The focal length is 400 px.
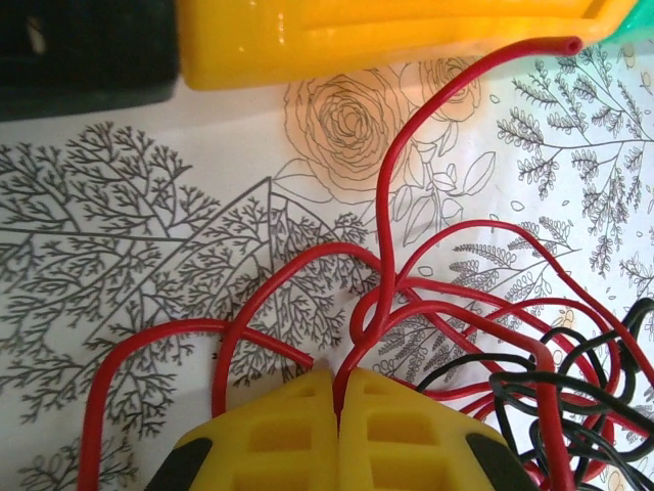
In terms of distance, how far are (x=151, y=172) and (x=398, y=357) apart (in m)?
0.08

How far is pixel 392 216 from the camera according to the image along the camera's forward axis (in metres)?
0.11

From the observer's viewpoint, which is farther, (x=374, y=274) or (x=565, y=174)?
(x=565, y=174)

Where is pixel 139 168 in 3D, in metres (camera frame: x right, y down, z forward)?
(-0.038, -0.016, 0.079)

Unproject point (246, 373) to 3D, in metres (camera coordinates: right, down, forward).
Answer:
(-0.018, 0.028, 0.088)

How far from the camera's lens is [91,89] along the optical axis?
49 mm

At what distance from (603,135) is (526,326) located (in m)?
0.09

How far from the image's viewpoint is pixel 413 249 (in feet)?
0.37

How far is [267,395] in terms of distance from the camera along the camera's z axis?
7.9 centimetres

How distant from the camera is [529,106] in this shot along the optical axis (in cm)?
14.3

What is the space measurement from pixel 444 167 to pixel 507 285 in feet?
0.15

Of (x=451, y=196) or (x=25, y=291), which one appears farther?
(x=451, y=196)

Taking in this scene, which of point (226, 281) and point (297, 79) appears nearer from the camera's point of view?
point (297, 79)

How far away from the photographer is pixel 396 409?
0.238 feet

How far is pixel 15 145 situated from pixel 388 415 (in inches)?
3.23

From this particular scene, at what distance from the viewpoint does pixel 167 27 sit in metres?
0.05

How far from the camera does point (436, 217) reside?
0.12 metres

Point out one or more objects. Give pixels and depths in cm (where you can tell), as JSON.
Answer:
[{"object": "yellow bin", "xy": [388, 35], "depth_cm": 6.8}, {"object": "red cable", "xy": [383, 206]}]
